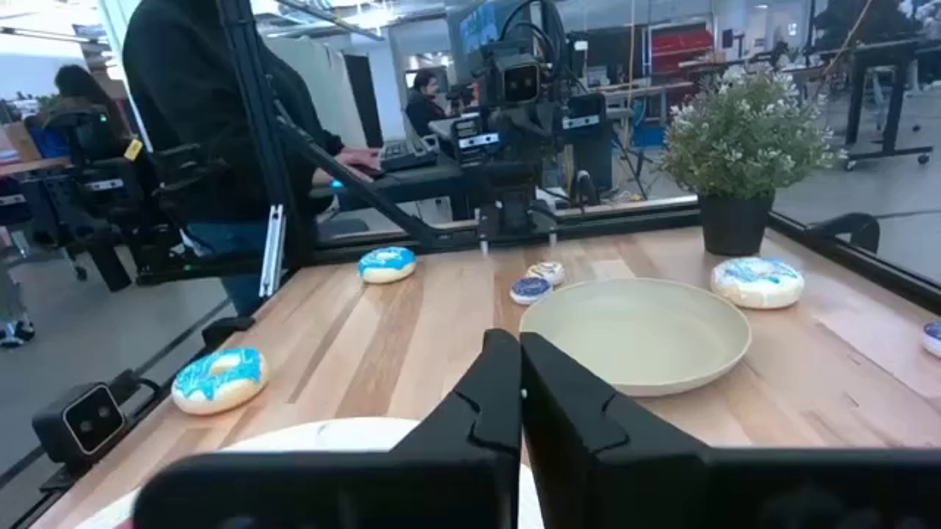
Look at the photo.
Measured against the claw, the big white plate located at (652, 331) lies right.
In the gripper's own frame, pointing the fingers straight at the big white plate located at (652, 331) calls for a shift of 6 in to the right and 6 in down.
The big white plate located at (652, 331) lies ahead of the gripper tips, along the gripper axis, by 12 in.
